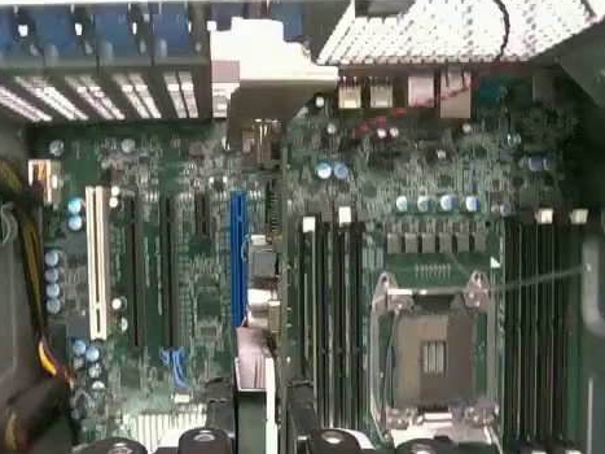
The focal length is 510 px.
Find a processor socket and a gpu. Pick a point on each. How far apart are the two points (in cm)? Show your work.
Processor socket: at (432, 353), depth ≈ 30.6 cm
Gpu: at (254, 400), depth ≈ 13.8 cm
Offset across the image ≈ 11.8 cm
Depth offset = 30.6 − 13.8 = 16.8 cm
Straight-line distance = √(offset across the image² + depth offset²) = √(11.8² + 16.8²) = 20.5 cm
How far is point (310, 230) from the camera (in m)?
0.29
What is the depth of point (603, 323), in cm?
29.5
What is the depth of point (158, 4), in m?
0.17
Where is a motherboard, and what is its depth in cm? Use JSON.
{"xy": [193, 308], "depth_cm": 30.5}
